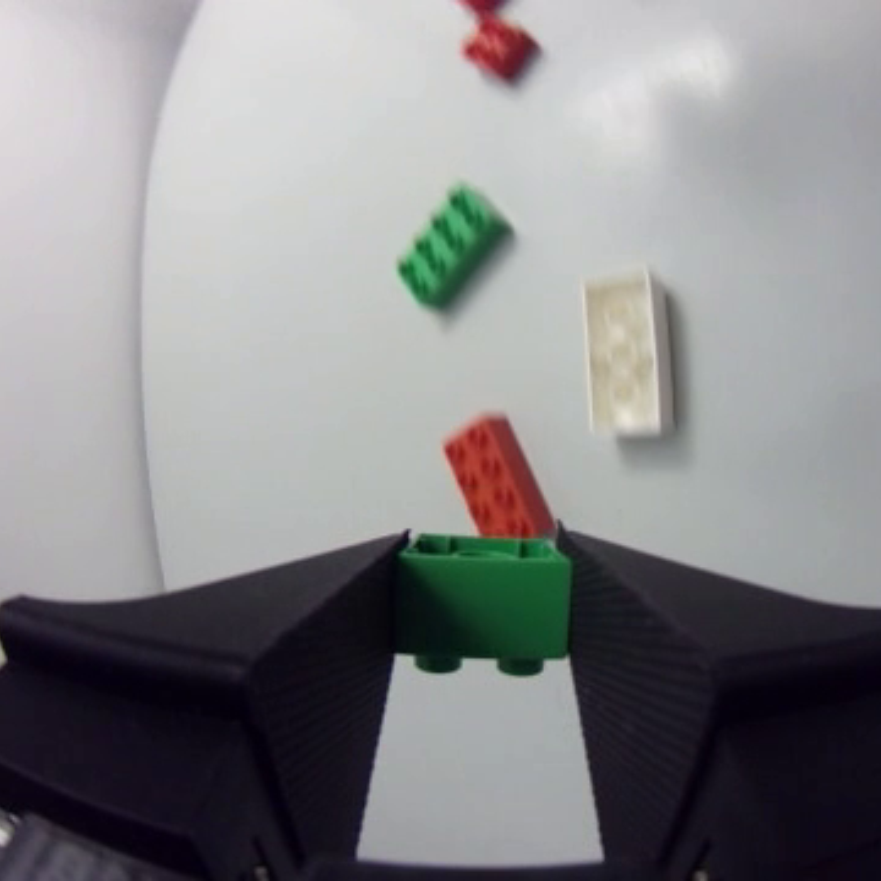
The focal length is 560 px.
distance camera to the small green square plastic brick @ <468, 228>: 27.5 centimetres.
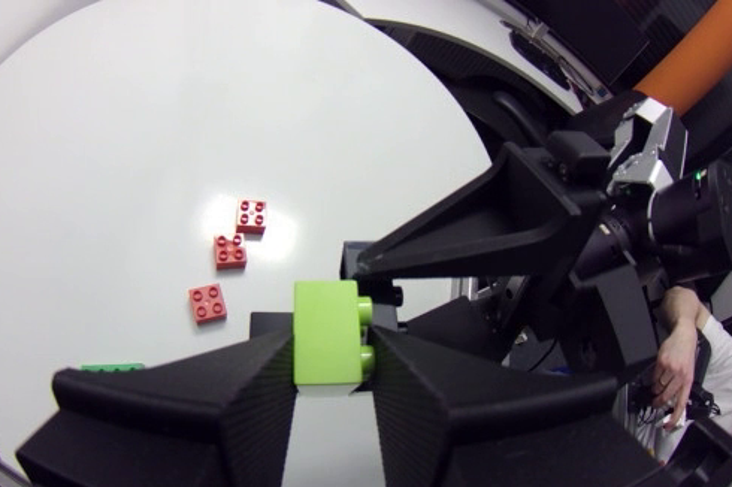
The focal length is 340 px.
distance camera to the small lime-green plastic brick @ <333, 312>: 10.9 centimetres.
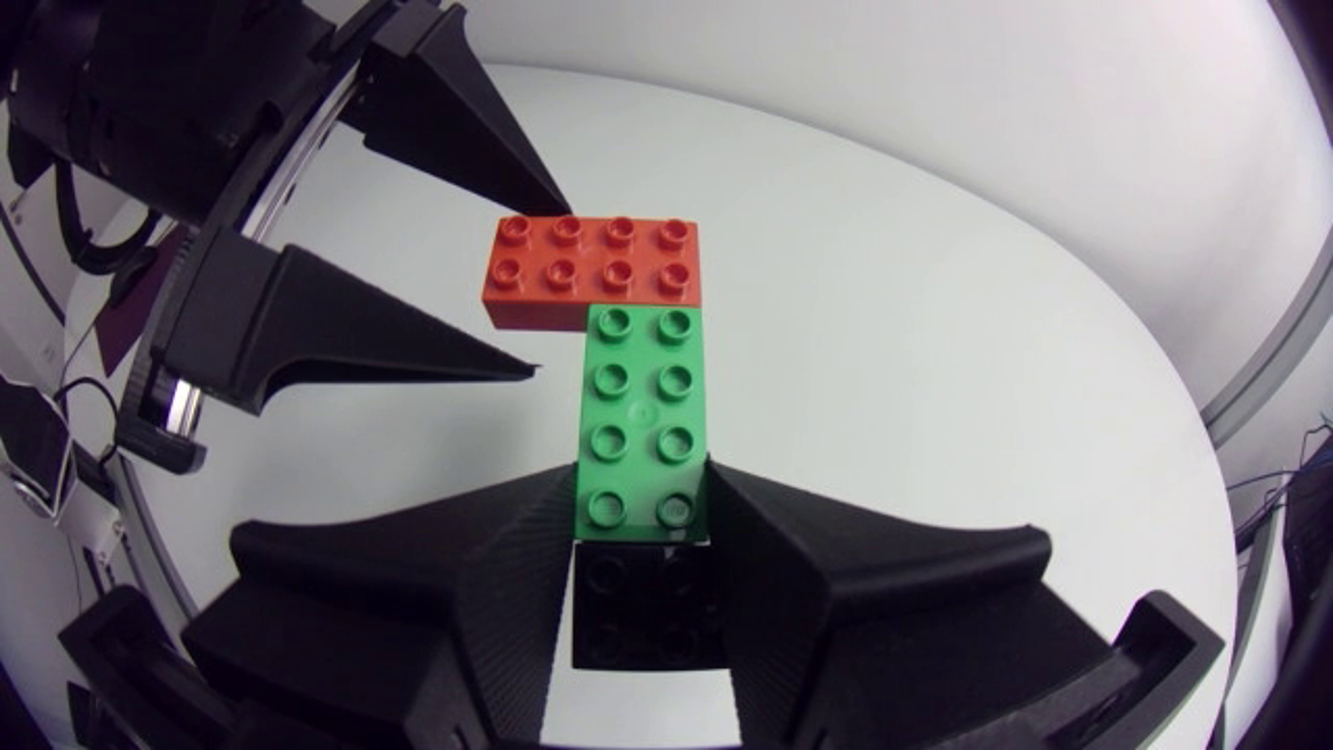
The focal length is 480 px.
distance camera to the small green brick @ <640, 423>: 12.0 centimetres.
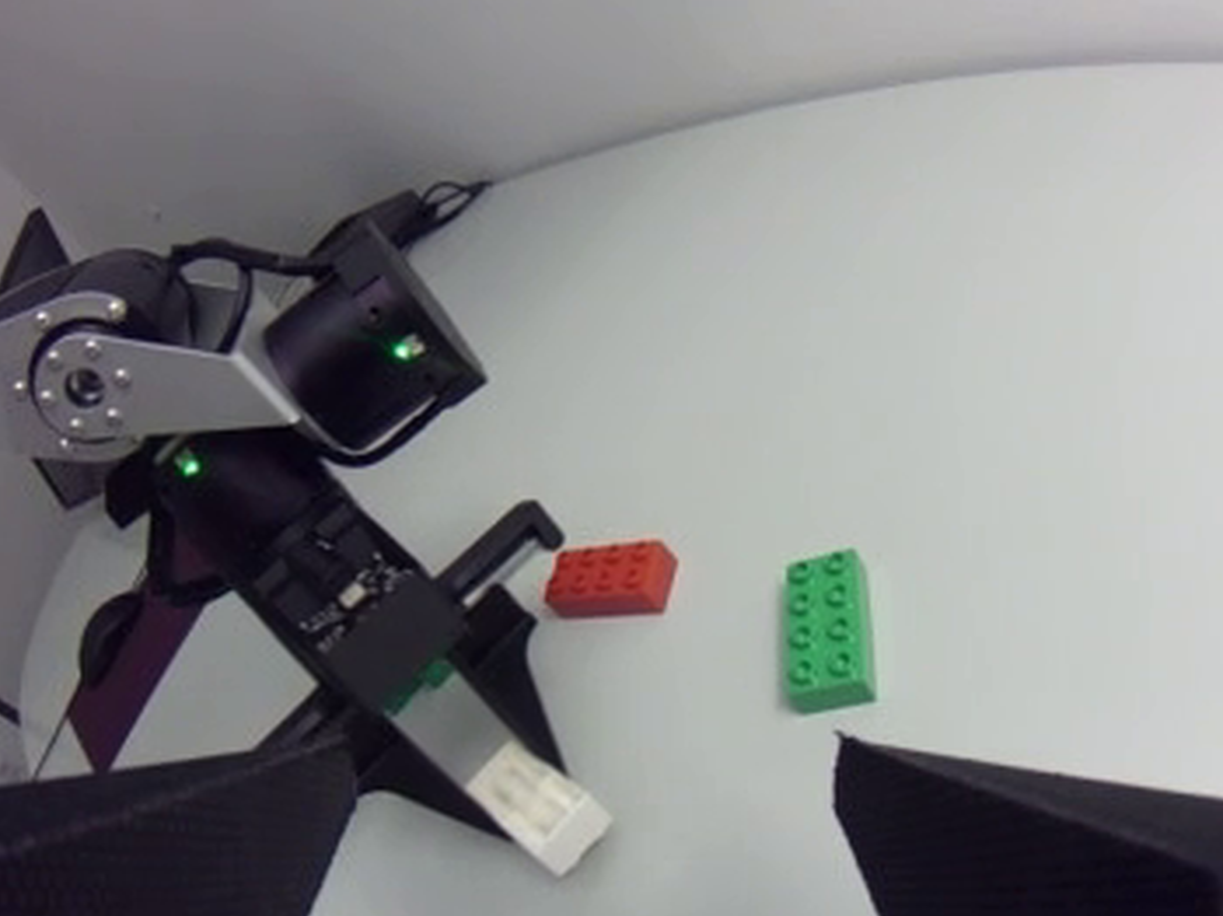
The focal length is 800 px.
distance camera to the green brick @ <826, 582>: 31.7 centimetres.
